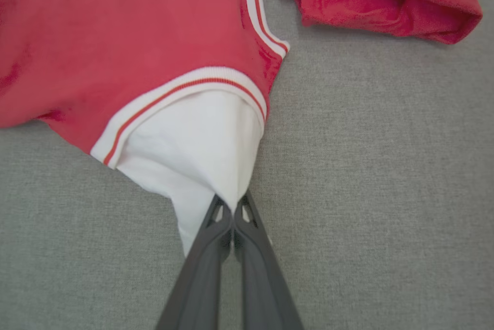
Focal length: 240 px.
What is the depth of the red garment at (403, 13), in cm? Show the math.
Actual size: about 13.1 cm
Edge pixels: (301, 13), (482, 13)
Size in the image = 482 - 301 = 181 px
Depth = focal length * actual size / size in the image = 240 * 13.1 / 181 = 17.4 cm
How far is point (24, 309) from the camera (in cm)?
15.5
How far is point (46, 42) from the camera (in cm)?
18.7
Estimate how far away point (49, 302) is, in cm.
15.7
